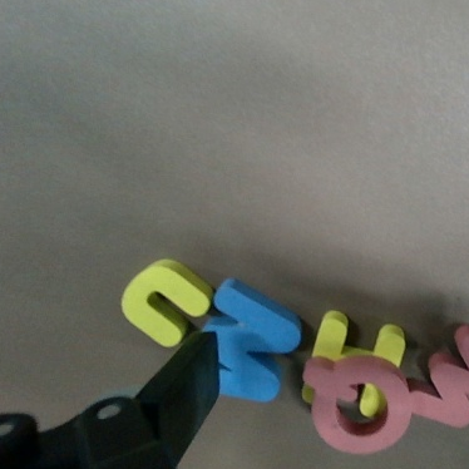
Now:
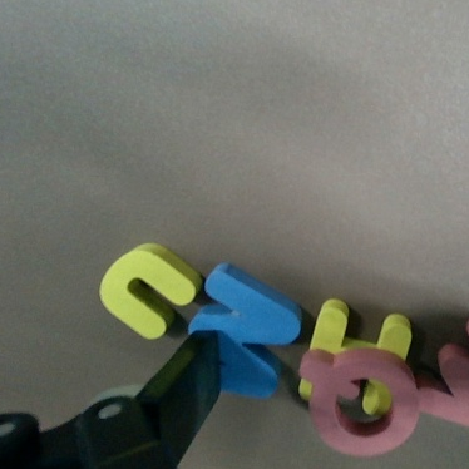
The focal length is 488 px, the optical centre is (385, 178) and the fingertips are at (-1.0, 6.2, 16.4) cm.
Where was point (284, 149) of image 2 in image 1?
[282, 162]
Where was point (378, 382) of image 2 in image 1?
[374, 386]
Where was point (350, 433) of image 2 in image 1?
[348, 433]
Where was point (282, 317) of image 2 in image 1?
[284, 328]
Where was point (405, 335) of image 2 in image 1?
[399, 343]
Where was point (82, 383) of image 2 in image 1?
[99, 387]
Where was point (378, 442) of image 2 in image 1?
[373, 441]
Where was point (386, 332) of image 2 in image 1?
[382, 341]
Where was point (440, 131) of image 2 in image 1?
[431, 159]
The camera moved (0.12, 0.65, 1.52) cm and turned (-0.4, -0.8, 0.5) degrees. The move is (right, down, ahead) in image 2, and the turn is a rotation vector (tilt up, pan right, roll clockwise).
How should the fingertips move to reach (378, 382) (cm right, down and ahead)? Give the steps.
Same point in image 1: (374, 386)
Lens distortion: small
With the camera's turn undone = (374, 386) rotated by (0.4, 0.8, -0.5) degrees = (383, 382)
Parallax in x = 383 - 378 = 5 px, too small to triangulate
Estimated depth: about 14.7 cm
Right of the camera = (x - centre x) * depth / focal length = (378 - 385) * 14.7 / 488 = -0.2 cm
Down from the camera = (y - centre y) * depth / focal length = (382 - 178) * 14.7 / 488 = 6.1 cm
From the fingertips = (right, down, depth) - fingertips = (-0.2, 6.1, 14.7) - (-1.0, 6.2, 16.4) = (0.8, -0.1, -1.7) cm
Between the fingers? yes
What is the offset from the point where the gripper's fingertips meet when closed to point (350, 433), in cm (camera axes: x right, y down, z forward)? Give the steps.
Same point in image 1: (348, 433)
Lens distortion: small
With the camera's turn undone = (348, 433) rotated by (0.4, 0.8, -0.5) degrees = (357, 429)
Parallax in x = 357 - 350 = 7 px, too small to triangulate
Estimated depth: about 14.5 cm
Right of the camera = (x - centre x) * depth / focal length = (350 - 385) * 14.5 / 488 = -1.0 cm
Down from the camera = (y - centre y) * depth / focal length = (433 - 178) * 14.5 / 488 = 7.6 cm
From the fingertips = (right, down, depth) - fingertips = (-1.0, 7.6, 14.5) - (-1.0, 6.2, 16.4) = (0.0, 1.4, -1.9) cm
Between the fingers? maybe
